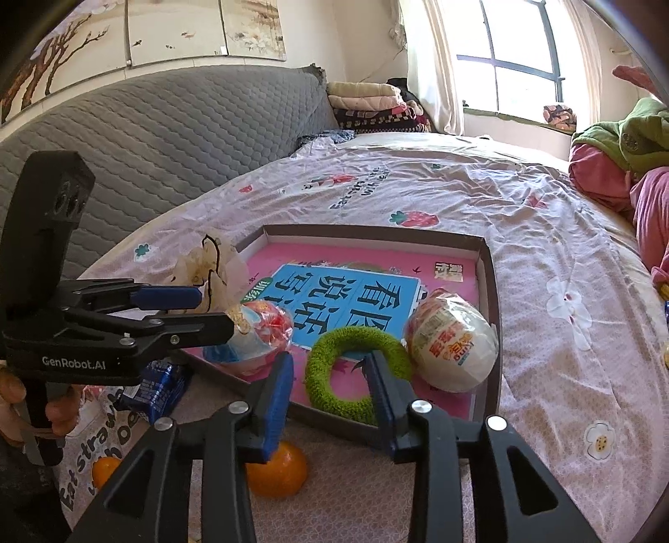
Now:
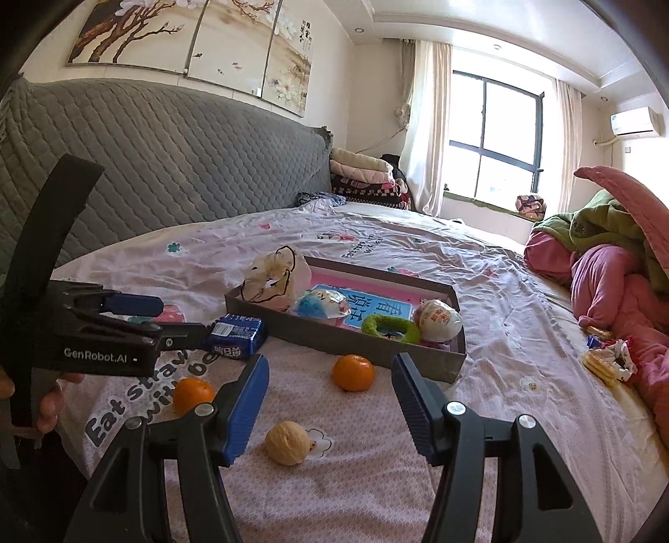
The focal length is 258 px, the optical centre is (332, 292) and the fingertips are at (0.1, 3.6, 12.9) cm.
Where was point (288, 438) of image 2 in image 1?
out of view
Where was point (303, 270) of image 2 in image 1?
[236, 265]
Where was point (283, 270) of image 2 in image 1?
[208, 271]
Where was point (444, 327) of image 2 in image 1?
[456, 368]
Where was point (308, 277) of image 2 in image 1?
[244, 274]
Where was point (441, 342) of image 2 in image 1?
[457, 392]
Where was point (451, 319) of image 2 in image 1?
[472, 349]
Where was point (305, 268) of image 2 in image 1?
[238, 260]
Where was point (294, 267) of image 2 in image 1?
[220, 266]
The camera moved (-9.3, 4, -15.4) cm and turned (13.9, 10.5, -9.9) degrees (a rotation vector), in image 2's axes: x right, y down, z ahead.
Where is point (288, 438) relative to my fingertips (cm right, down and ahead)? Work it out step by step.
Same point in image 1: out of view, so can't triangulate
Depth ≈ 15.7 cm
Right of the camera ≈ -3.1 cm
Down from the camera ≈ 10.2 cm
Offset = (right, down, depth) - fingertips = (-3.1, 10.2, 15.7) - (0.1, 3.6, 12.9) = (-3.2, 6.6, 2.8) cm
Would the fingertips close on that exact spot? no
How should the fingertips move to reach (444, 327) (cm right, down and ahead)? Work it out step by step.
Same point in image 1: (456, 368)
Lens distortion: large, but it has little effect on this depth
Corrected for the turn = (456, 368) rotated by (-13.9, -10.5, 9.9) degrees = (392, 453)
Parallax in y = 453 - 327 = 126 px
Pixels from centre = 453 - 292 = 161 px
Depth = (focal length · move down - pixels from centre · move ahead) / parallax = (258 · 4 - 161 · (-15.4)) / 126 = (1032 - (-2479.4)) / 126 = 3511.4 / 126 = 27.9 cm
Right of the camera ≈ 13.1 cm
Down from the camera ≈ 4.1 cm
Offset = (right, down, depth) - fingertips = (13.1, 4.1, 27.9) - (0.1, 3.6, 12.9) = (13.0, 0.5, 15.0) cm
Would the fingertips close on that exact spot? no
